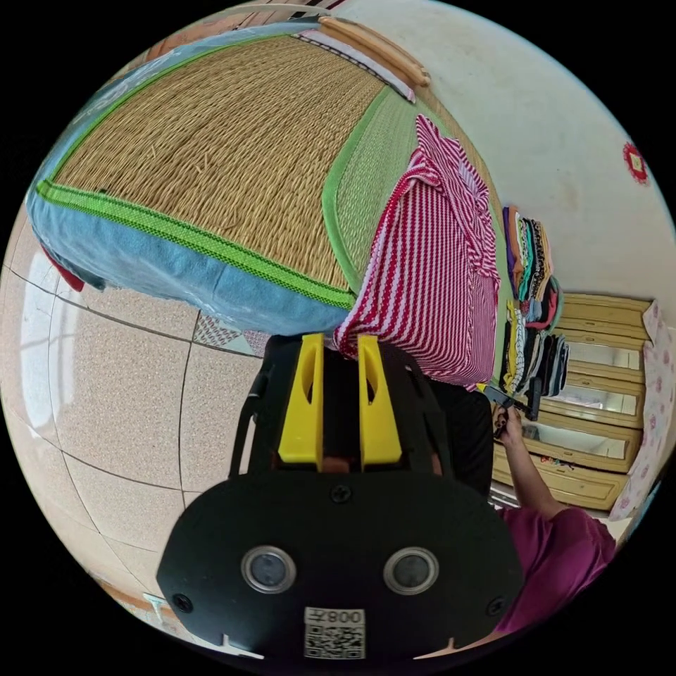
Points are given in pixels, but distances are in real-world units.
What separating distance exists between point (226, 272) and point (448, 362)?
49.1cm

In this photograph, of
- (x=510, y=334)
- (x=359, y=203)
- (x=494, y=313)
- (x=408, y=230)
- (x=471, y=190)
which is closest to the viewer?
(x=359, y=203)

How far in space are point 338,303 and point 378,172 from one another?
0.816ft

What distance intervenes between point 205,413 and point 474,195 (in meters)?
1.508

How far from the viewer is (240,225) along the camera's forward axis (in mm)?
158

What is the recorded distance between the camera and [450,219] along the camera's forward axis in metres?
0.416

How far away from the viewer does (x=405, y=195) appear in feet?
0.965

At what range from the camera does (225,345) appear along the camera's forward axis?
80.6cm

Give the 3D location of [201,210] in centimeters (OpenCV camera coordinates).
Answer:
(-12.9, -12.4, 13.2)

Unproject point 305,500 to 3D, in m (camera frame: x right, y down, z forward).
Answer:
(-0.010, 0.045, 0.045)

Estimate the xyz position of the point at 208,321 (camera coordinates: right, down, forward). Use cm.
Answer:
(-56.6, -9.6, 74.4)

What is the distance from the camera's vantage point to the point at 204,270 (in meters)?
0.163

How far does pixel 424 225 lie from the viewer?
33.2cm

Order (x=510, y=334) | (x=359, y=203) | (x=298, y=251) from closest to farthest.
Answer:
1. (x=298, y=251)
2. (x=359, y=203)
3. (x=510, y=334)

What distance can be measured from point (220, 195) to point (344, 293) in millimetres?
175

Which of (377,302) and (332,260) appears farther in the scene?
(377,302)

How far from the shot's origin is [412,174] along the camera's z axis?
28.3 cm

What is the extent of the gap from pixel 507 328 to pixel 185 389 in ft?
5.645

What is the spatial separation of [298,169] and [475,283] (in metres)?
0.608

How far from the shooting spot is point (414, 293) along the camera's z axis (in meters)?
0.314

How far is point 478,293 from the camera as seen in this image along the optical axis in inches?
22.24

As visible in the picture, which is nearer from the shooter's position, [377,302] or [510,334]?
[377,302]
